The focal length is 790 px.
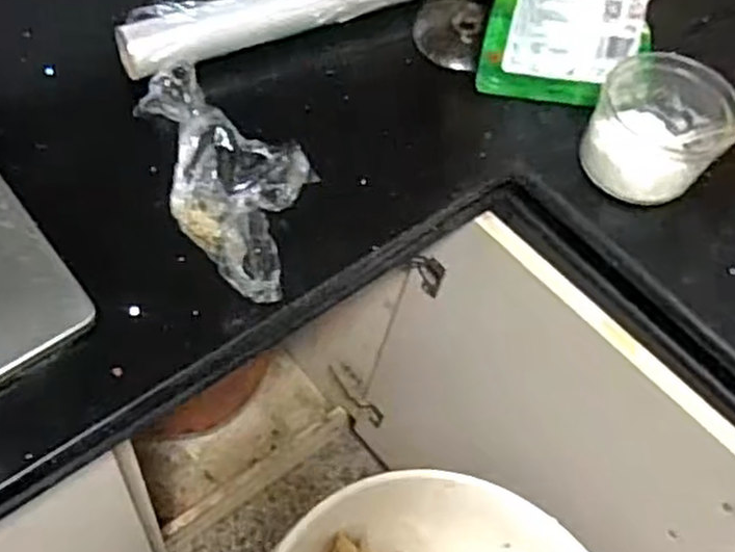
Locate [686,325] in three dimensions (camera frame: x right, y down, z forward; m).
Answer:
(0.248, 0.040, 0.653)

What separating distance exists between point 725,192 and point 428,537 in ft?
2.029

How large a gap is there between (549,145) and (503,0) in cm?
13.2

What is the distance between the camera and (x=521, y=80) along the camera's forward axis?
721mm

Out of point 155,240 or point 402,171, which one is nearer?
point 155,240

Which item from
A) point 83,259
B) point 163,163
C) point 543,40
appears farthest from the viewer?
point 543,40

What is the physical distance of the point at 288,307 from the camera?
588 millimetres

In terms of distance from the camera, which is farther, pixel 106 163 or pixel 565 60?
pixel 565 60

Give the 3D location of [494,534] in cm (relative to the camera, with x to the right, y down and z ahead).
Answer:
(5.8, 12.1, 37.5)

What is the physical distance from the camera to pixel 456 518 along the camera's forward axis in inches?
14.74

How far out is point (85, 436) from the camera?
0.524 metres

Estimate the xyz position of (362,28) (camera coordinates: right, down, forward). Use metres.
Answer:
(-0.007, -0.234, 0.758)

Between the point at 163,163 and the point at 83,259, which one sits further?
the point at 163,163

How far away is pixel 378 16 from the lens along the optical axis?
0.766 meters

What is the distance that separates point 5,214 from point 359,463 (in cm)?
85.3

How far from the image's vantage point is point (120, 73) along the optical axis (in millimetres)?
684

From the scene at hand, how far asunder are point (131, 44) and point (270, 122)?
0.439 feet

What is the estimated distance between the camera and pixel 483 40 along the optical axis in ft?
2.373

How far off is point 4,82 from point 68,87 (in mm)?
53

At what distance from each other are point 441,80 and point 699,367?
327 millimetres

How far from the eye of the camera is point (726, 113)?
65.7 centimetres

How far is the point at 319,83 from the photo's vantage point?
2.367 ft

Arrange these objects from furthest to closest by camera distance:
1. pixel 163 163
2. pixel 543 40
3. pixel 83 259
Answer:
pixel 543 40 > pixel 163 163 > pixel 83 259
